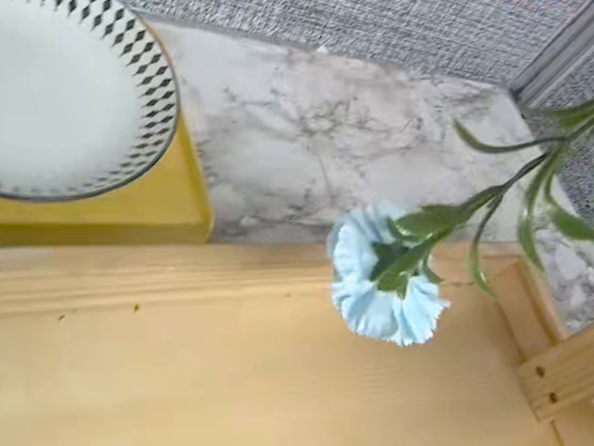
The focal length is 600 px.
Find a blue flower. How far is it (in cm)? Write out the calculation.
Position in the image: (381, 314)
Edges: (347, 214), (412, 344)
Apparent size = sqrt((412 - 347)^2 + (344 - 214)^2) = 145 px
Actual size ≈ 7.2 cm
Distance = focal length * actual size / apparent size = 600 * 7.2 / 145 = 29.8 cm
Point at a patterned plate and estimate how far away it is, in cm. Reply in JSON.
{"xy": [0, 69], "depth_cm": 41.1}
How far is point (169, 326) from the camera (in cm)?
37.3
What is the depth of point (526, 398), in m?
0.515
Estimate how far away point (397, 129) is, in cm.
64.5
